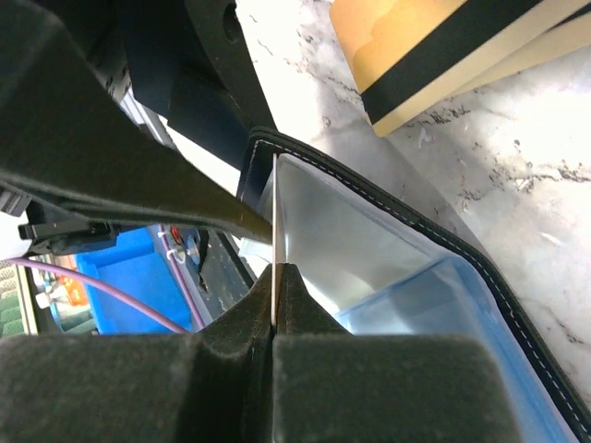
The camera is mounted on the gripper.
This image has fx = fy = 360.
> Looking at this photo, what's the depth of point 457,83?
Approximately 0.103 meters
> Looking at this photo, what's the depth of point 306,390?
Approximately 0.031 meters
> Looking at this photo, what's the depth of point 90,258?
Approximately 0.526 meters
